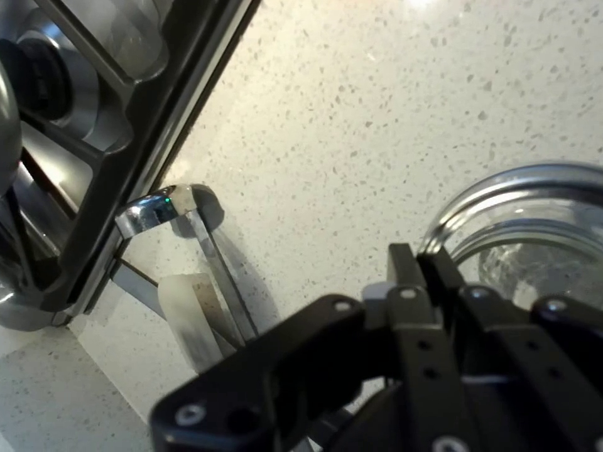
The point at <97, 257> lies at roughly 41.3 cm from the camera.
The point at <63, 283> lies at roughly 41.5 cm from the camera.
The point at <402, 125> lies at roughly 24.9 cm from the camera.
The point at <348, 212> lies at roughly 28.4 cm from the camera.
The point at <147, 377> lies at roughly 46.4 cm from the camera.
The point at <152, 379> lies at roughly 46.2 cm from the camera.
